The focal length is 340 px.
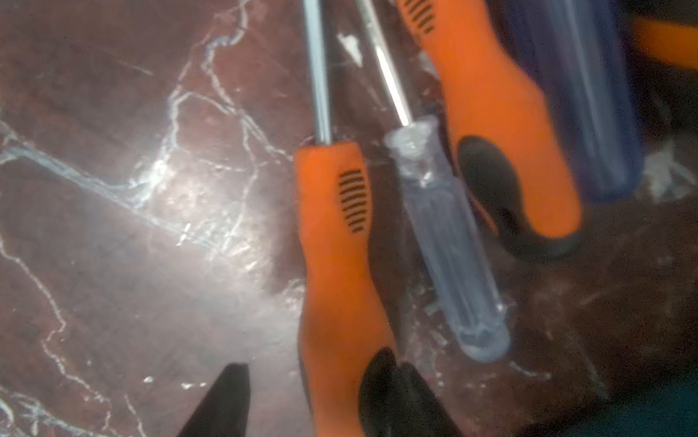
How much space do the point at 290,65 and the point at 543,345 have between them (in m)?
0.125

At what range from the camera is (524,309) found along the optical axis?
12.5 centimetres

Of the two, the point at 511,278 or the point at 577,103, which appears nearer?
the point at 577,103

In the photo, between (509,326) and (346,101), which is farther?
(509,326)

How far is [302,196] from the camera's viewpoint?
0.092 meters

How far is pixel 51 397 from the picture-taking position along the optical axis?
0.431 feet

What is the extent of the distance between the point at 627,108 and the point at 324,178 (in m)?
0.077

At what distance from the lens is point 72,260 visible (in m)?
0.113

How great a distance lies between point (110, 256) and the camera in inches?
4.46

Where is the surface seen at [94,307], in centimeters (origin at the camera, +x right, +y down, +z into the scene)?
(-9.5, 3.1, 11.9)

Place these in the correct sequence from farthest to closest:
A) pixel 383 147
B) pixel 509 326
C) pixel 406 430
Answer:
1. pixel 509 326
2. pixel 383 147
3. pixel 406 430

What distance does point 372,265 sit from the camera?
0.118 m

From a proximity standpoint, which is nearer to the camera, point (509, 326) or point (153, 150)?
point (153, 150)

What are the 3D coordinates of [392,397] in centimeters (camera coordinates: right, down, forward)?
(1.1, 4.5, 9.7)

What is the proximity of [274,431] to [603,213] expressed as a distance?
0.456 ft

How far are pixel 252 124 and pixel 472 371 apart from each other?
0.114 metres

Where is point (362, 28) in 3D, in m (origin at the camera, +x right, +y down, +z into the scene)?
(0.004, -0.051, 0.094)

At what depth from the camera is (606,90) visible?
0.282 ft

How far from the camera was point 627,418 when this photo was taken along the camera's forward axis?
0.126m

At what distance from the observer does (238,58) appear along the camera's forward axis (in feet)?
0.311

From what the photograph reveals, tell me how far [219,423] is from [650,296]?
0.139 m

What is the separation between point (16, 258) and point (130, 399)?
2.60 inches

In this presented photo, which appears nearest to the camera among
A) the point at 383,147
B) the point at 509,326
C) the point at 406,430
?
the point at 406,430
